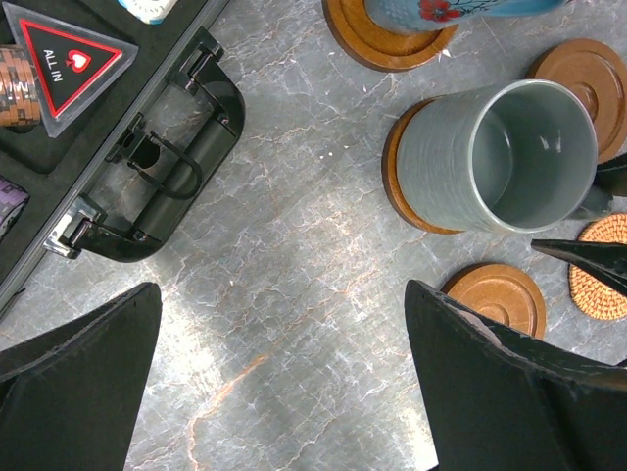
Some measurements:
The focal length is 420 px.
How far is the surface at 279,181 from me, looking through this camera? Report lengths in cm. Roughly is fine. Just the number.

32

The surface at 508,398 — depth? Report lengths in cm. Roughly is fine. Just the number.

8

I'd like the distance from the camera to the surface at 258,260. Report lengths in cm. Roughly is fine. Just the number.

32

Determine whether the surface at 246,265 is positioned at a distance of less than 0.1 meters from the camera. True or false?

false

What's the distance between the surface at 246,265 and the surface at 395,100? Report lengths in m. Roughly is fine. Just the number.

0.17

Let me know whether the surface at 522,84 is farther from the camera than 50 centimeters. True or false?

false

